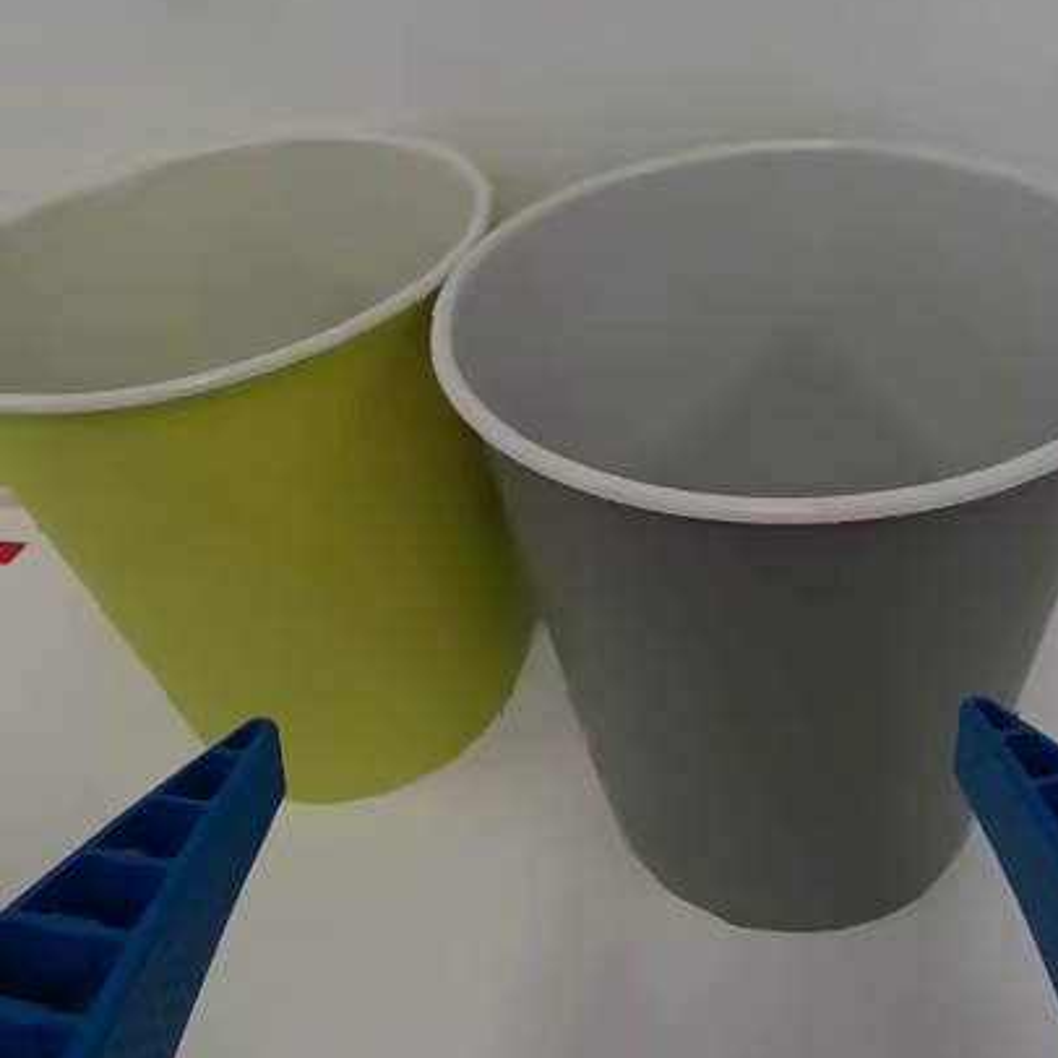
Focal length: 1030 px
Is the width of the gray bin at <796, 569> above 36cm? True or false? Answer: false
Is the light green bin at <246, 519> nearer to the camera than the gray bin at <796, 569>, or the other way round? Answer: the gray bin
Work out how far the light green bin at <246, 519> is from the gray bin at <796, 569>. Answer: 18cm
